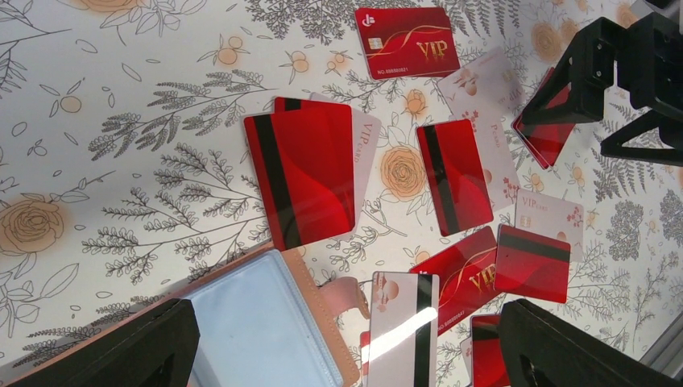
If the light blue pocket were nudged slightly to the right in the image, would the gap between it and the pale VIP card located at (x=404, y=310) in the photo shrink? yes
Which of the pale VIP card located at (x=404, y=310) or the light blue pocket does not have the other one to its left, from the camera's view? the light blue pocket
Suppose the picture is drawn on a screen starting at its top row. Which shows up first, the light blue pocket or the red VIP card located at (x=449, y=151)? the red VIP card
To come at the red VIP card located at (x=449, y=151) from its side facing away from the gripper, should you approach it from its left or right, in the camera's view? right
